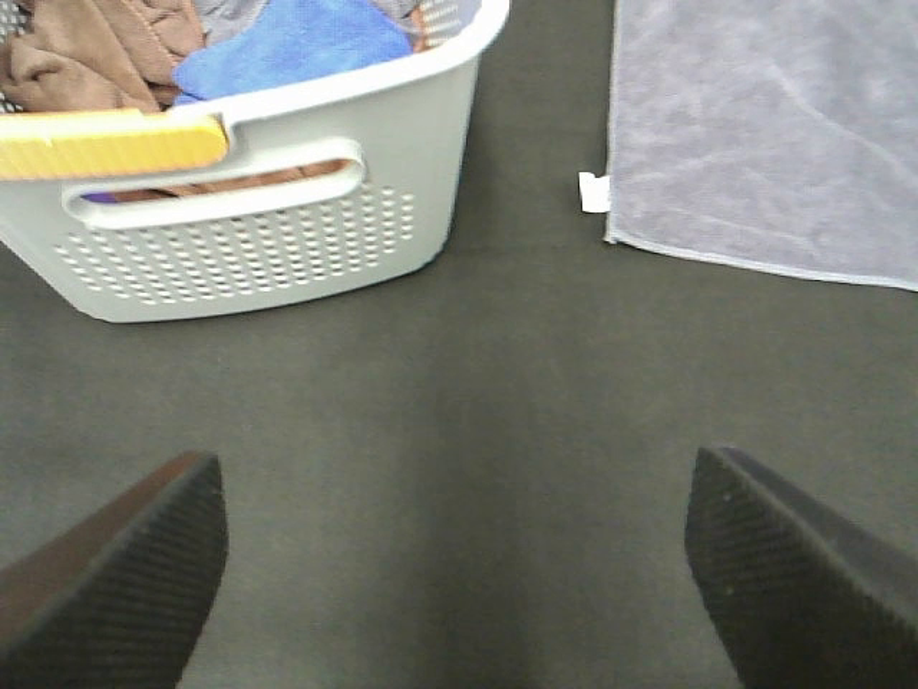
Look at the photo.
<question>which way to nudge the arm for the basket located at x=359, y=226, left or right</question>
<answer>left</answer>
<question>Robot self-check: advance 50 cm in gripper direction; still short of the basket located at x=359, y=226?</question>
<answer>no</answer>
<question>In this wrist-cam shot, is the blue cloth located at x=301, y=39 right of the fingers?</question>
<answer>no</answer>
<question>Give me the depth of the blue cloth located at x=301, y=39. [cm]</question>
<answer>43.3 cm</answer>
<question>How much more must the gripper move forward for its fingers to be level with the brown cloth located at x=91, y=53? [cm]</question>
<answer>34.3 cm</answer>
<question>Tell me the sideways offset of the brown cloth located at x=91, y=53 relative to the end effector. [cm]</question>
<answer>left by 20.7 cm</answer>
